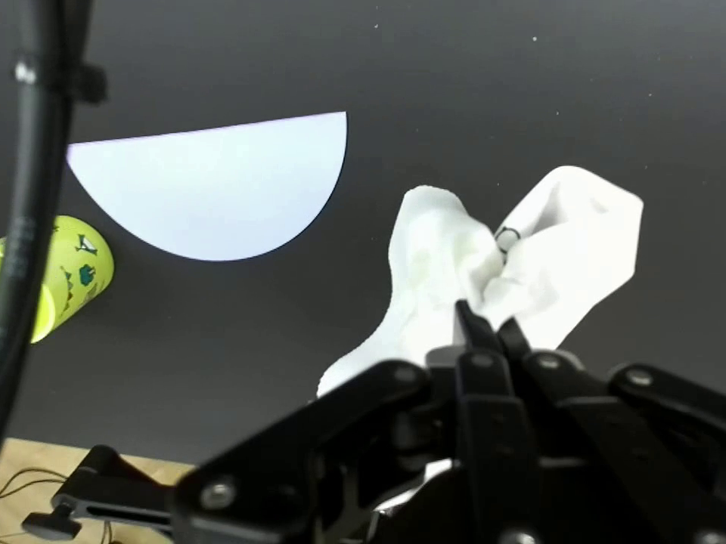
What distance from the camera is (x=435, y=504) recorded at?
86 millimetres

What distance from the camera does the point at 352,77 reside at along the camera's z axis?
1.495 ft

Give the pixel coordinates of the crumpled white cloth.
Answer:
(450, 265)

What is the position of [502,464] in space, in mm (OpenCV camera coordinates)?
(22, 30, 85)

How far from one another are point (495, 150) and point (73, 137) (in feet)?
1.231

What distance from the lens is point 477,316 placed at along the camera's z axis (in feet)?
0.507

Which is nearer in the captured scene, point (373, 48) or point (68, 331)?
point (373, 48)

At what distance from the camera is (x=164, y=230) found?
0.538 meters

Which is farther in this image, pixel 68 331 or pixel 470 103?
pixel 68 331

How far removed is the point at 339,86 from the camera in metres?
0.460

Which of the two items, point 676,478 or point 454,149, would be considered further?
point 454,149

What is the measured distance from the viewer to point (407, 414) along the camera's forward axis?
0.379 feet

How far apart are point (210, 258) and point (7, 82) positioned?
0.744 ft

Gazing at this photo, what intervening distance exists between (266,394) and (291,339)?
0.078m

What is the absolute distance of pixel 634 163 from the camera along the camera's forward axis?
0.453m

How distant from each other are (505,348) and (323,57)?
1.233 ft

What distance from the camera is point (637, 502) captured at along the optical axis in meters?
0.077

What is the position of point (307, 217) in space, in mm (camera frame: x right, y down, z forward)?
(-51, -50, 512)
